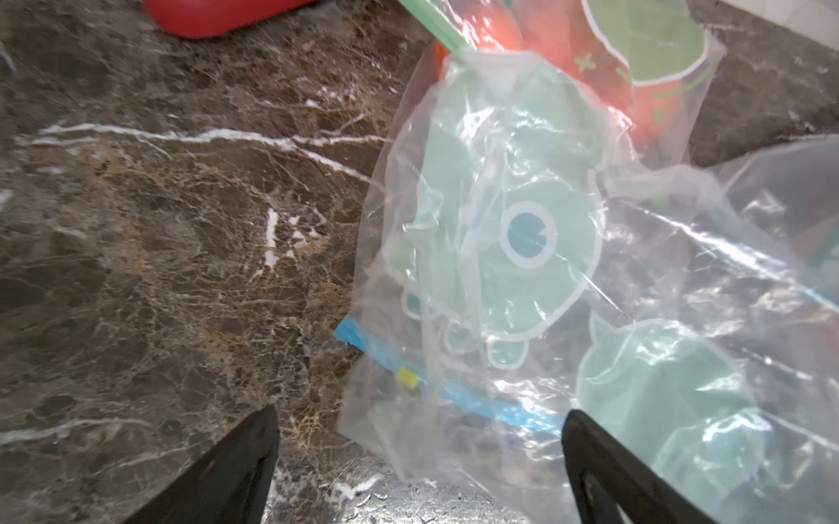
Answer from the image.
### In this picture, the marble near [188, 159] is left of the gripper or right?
Horizontally, the marble near [188, 159] is offset from the gripper to the left.

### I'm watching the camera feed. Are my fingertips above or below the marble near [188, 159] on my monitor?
The fingertips appear below the marble near [188, 159] in the image.

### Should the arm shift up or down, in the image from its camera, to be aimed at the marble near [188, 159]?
The gripper, to aim squarely at the marble near [188, 159], must move in the image up.

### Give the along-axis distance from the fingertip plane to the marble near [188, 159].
The marble near [188, 159] lies ahead of the gripper tips, along the gripper axis, by 5.7 inches.

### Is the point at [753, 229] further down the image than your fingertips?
No.

